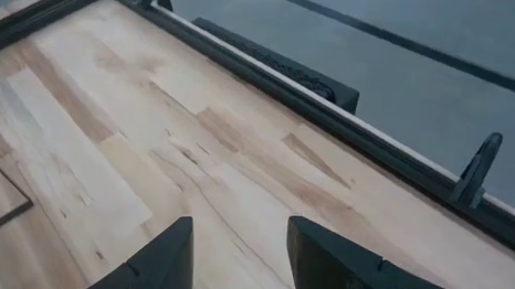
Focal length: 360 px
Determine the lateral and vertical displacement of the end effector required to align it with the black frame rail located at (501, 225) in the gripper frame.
26.4 cm right, 11.1 cm down
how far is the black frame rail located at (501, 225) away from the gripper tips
34.7 cm
